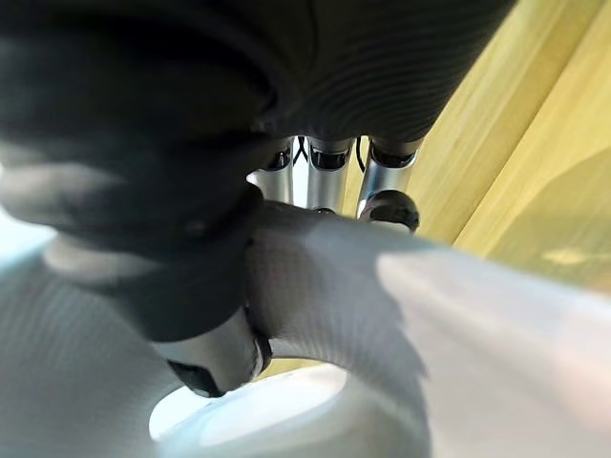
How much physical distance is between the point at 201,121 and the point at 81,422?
7.9 cm

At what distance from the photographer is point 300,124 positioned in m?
0.074

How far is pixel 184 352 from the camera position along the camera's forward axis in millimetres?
70

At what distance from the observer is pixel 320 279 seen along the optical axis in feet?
0.237

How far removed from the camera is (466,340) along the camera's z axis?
6.1cm

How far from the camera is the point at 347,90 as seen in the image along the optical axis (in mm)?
63

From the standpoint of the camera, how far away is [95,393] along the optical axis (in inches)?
2.75

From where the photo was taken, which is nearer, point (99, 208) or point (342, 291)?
point (99, 208)

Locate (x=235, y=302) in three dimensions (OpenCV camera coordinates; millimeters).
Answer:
(-15, 15, 70)

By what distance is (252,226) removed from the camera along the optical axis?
0.067m

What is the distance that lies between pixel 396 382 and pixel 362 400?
0.57 inches

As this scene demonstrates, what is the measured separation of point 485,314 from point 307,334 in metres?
0.043

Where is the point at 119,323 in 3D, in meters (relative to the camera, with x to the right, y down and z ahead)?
(-0.040, 0.019, 0.065)

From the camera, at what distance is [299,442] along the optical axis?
81mm

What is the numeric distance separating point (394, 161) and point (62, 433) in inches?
5.32

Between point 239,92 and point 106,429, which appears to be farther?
point 106,429

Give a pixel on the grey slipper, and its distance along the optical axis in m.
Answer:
(325, 314), 0.076 m

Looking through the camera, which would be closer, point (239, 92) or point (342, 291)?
point (239, 92)
